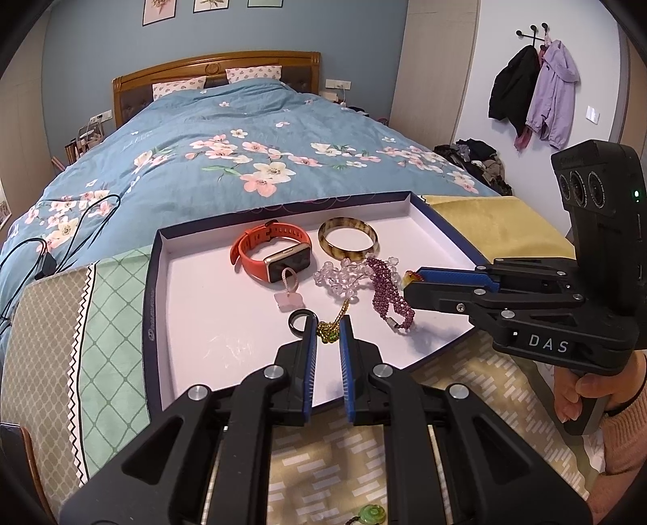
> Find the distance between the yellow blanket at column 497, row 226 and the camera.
0.332 meters.
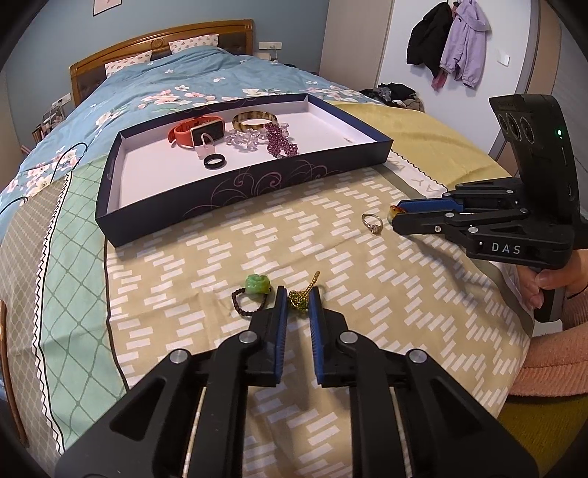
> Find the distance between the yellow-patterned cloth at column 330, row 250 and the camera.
0.157 meters.
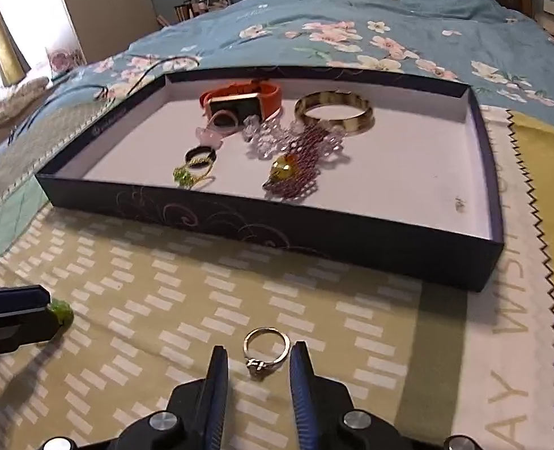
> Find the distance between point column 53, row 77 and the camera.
1.949 meters.
